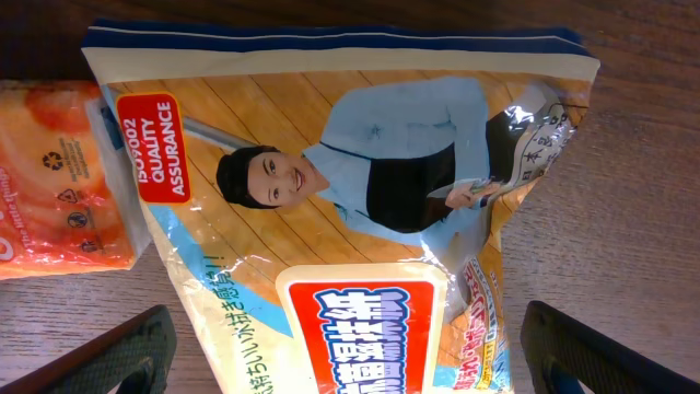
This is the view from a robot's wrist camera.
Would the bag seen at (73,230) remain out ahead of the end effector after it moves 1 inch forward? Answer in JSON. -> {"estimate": false}
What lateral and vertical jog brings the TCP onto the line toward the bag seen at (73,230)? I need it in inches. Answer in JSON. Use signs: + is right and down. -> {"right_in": -3.0, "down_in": -0.8}
